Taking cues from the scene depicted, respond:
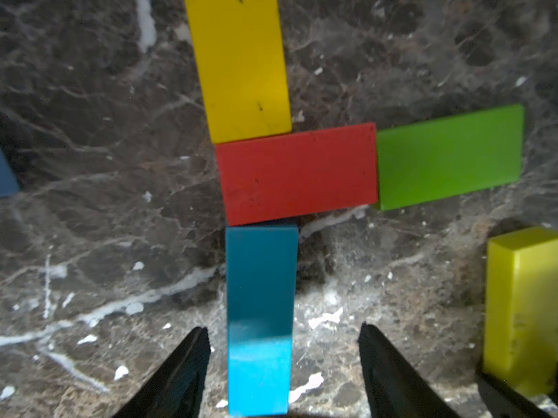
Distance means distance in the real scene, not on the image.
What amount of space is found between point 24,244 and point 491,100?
0.21 m

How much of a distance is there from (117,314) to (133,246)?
0.03 meters

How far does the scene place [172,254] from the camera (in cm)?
10.7

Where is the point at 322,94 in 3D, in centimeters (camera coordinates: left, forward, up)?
(-1.8, 9.5, 4.4)

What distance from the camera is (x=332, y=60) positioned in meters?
0.09

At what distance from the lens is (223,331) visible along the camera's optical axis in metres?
0.12

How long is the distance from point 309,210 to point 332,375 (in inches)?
3.74

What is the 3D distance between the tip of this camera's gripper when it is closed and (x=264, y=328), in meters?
0.007

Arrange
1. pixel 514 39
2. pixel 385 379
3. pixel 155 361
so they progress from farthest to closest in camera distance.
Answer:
1. pixel 155 361
2. pixel 514 39
3. pixel 385 379

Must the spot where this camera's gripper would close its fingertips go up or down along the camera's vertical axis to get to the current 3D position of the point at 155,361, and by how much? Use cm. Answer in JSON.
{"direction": "down", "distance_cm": 2.4}

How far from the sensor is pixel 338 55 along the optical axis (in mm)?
92

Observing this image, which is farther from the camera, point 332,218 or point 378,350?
point 332,218

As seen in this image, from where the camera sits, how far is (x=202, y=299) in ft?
0.37

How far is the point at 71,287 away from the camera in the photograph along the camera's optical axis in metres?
0.11

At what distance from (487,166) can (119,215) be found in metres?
0.15

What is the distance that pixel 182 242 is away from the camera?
0.349 ft

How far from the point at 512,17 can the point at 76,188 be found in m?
0.19

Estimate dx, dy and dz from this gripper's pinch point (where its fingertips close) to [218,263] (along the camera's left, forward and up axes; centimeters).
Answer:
(2.9, 1.4, 2.5)

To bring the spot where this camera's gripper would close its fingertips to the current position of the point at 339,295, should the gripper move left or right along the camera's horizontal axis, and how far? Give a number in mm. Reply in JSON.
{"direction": "right", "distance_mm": 29}

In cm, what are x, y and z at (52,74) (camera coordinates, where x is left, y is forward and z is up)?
(8.4, 8.7, 4.7)

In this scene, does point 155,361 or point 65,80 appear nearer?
point 65,80

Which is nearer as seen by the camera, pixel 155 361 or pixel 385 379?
pixel 385 379

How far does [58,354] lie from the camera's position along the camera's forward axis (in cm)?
11.5

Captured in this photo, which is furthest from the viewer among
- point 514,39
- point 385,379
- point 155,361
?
point 155,361

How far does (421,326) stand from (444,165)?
84mm

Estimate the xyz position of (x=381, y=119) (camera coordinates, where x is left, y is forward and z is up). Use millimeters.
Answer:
(-44, 99, 36)

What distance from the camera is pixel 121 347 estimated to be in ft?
0.38
